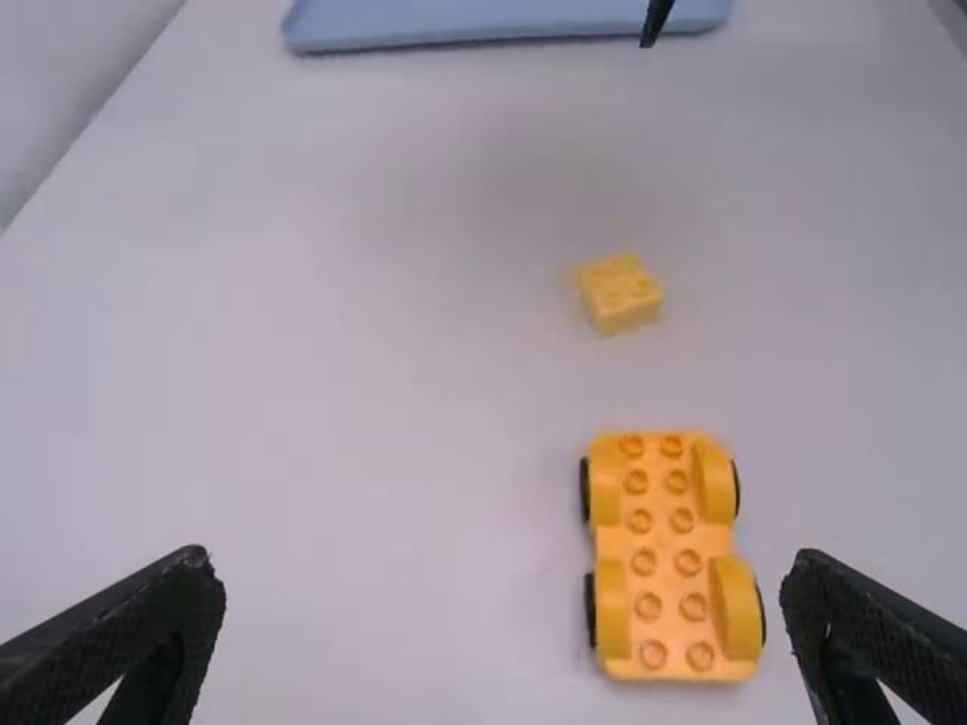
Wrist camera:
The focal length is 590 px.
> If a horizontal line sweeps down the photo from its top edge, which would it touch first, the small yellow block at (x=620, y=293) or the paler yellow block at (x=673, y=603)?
the small yellow block
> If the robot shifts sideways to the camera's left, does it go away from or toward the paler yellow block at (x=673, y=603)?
away from
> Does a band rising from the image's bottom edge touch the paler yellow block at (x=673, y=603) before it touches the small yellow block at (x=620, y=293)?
yes
